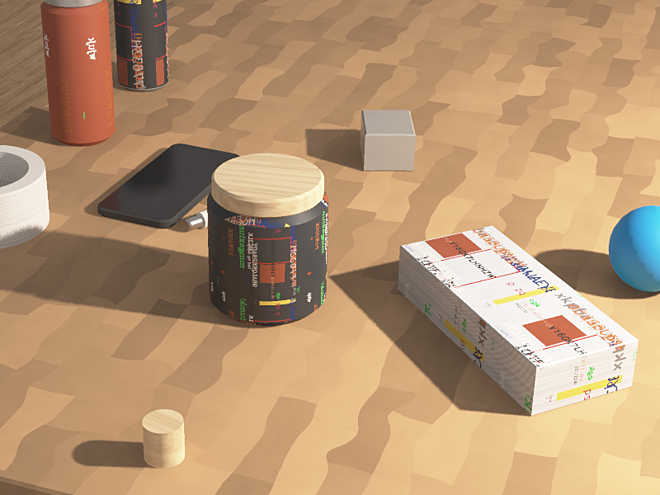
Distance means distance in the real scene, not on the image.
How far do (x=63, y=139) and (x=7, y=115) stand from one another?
2068 millimetres

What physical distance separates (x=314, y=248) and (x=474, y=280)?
11.9 cm

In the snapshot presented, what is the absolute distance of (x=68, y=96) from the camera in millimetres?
1248

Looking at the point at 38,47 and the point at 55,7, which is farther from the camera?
the point at 38,47

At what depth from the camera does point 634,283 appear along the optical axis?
3.412 feet

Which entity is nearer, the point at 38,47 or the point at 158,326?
the point at 158,326

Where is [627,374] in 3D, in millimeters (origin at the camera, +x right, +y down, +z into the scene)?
(205, 88, 935)

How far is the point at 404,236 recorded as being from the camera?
3.716 ft

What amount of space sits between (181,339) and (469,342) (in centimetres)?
20.8

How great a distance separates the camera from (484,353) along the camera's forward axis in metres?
0.950

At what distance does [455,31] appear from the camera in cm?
158.5

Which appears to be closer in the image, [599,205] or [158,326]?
[158,326]

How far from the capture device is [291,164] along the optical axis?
3.296ft

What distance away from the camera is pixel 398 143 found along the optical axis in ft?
4.034

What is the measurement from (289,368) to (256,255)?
0.276ft

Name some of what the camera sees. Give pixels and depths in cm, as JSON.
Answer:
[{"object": "box", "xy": [516, 319], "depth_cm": 94.3}, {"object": "jar", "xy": [267, 238], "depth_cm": 96.2}]

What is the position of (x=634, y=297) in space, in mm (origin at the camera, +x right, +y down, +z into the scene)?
(236, 39, 1052)

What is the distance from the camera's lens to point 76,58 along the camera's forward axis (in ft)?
4.033
